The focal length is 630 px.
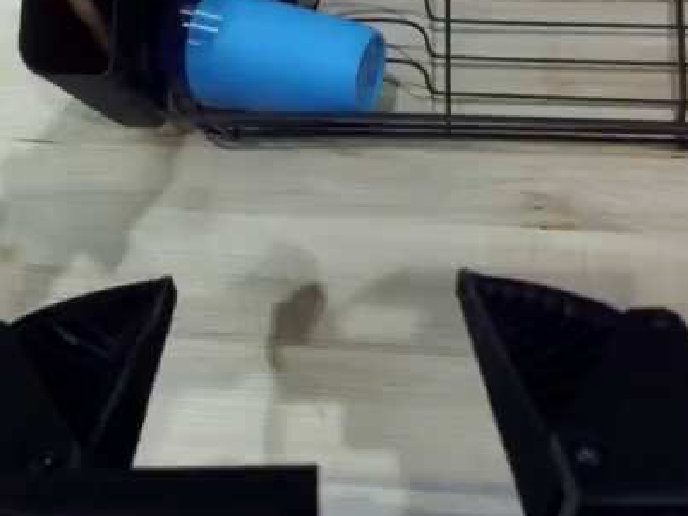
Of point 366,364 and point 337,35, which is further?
point 366,364

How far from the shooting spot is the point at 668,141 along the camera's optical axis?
447 mm

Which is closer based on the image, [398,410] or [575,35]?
[398,410]

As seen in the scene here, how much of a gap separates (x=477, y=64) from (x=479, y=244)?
13.2 cm

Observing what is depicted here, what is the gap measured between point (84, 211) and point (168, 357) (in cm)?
12.2

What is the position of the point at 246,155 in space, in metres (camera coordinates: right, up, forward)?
(-0.071, 0.074, 0.446)

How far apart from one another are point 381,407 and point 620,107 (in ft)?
0.882

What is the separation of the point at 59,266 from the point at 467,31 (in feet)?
1.115

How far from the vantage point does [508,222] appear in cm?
44.3

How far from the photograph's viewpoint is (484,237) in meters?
0.441

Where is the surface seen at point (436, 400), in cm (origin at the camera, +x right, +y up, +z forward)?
(6.2, -9.5, 43.0)

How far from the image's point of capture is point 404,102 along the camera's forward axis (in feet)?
1.479

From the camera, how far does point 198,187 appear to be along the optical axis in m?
0.443

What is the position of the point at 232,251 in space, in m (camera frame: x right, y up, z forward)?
(-0.079, 0.005, 0.439)

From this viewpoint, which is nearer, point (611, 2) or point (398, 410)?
point (398, 410)

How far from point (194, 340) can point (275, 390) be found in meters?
0.065

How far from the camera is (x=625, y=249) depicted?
1.449 ft

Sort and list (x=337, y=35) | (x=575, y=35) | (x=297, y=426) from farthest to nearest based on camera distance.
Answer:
1. (x=575, y=35)
2. (x=297, y=426)
3. (x=337, y=35)

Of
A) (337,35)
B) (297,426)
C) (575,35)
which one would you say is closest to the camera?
(337,35)

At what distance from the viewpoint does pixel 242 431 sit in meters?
0.427

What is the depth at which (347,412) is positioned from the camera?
428 mm

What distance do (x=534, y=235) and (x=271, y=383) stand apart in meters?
0.207

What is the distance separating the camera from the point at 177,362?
430 mm
